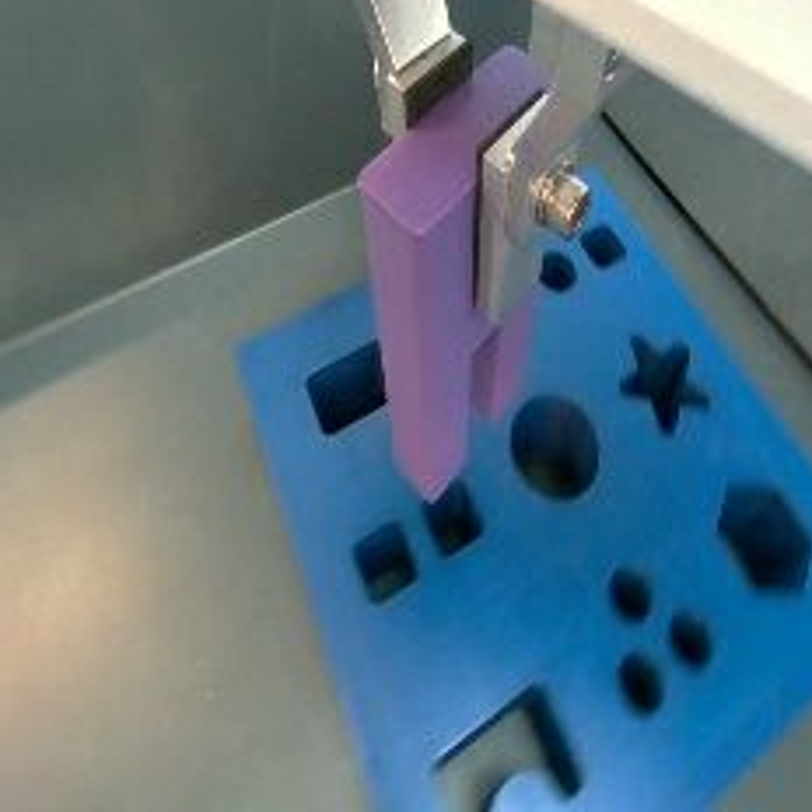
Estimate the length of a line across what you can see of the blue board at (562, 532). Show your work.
Actual size: about 22.8 cm
Opposite edges: (323, 641), (785, 431)
Apparent size = sqrt((785 - 323)^2 + (641 - 431)^2) = 507 px
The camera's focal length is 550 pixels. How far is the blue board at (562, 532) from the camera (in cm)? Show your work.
Depth = focal length * actual size / apparent size = 550 * 22.8 / 507 = 24.7 cm
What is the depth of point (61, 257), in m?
0.324
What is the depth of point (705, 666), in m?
0.220
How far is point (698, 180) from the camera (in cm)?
38.1
